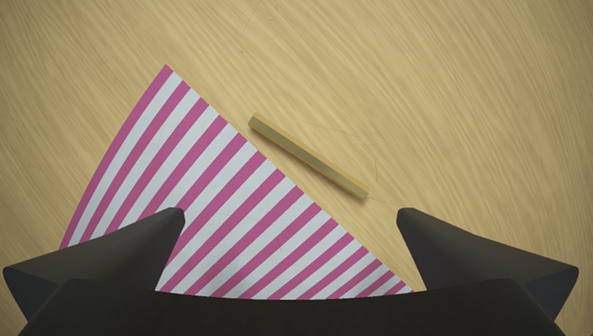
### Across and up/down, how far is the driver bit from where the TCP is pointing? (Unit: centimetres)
0.9 centimetres to the right; 1.1 centimetres up

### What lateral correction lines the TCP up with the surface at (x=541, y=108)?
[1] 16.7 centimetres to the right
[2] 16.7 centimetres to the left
1

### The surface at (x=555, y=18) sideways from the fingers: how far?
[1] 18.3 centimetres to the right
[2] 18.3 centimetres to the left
1

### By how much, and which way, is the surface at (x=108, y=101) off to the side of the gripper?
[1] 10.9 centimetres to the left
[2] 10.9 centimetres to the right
1

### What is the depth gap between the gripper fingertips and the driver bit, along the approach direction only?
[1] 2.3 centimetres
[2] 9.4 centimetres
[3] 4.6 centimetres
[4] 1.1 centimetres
3

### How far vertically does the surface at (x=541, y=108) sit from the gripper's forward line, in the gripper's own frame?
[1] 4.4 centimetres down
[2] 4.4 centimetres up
2

